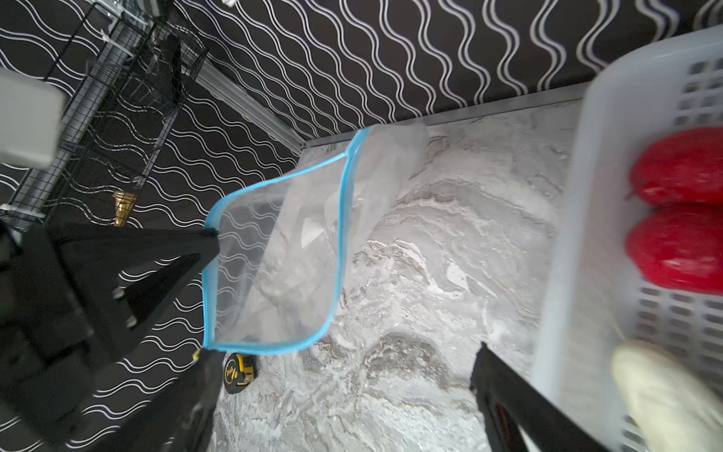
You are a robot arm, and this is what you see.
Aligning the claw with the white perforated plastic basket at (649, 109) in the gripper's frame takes 23.6 cm right and 7.0 cm up.
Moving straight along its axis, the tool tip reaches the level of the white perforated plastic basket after 14.7 cm.
